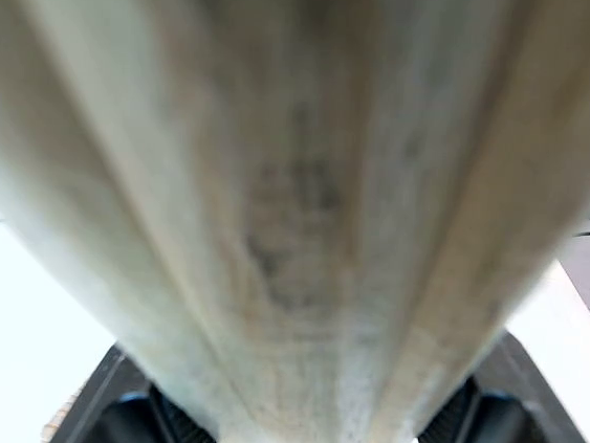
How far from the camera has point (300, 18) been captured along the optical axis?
4.8 centimetres

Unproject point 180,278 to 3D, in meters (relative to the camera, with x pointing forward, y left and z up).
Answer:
(0.061, 0.022, -0.011)

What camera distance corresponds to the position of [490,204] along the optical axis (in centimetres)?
5.4

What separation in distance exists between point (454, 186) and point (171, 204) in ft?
0.162

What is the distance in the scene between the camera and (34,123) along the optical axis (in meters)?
0.066

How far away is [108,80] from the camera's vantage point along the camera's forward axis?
2.23 inches

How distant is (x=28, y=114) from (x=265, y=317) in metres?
0.062

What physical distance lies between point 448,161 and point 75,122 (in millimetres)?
67

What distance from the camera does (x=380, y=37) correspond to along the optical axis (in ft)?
0.158

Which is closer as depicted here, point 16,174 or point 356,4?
point 356,4

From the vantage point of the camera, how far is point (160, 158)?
57 mm

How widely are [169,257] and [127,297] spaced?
0.013 meters

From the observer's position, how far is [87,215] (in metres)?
0.066

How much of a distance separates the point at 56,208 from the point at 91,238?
14 millimetres

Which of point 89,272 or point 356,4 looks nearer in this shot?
point 356,4

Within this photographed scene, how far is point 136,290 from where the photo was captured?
6.3 centimetres

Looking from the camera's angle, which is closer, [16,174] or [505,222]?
[505,222]

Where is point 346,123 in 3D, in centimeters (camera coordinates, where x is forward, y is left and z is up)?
(5.1, -0.8, 1.6)

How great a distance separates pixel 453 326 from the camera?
0.187 ft

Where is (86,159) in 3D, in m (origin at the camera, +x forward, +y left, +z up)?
(0.062, 0.039, 0.012)

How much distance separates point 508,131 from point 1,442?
345mm
